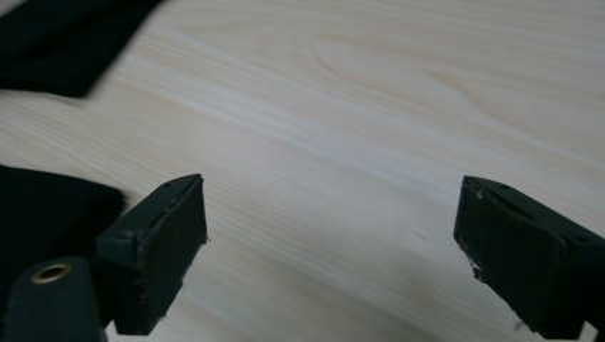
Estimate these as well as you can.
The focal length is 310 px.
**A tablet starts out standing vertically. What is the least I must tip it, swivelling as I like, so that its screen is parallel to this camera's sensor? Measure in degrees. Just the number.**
62

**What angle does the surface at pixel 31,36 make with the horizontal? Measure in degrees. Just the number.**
2

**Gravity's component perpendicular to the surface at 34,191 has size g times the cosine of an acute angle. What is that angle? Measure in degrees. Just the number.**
4

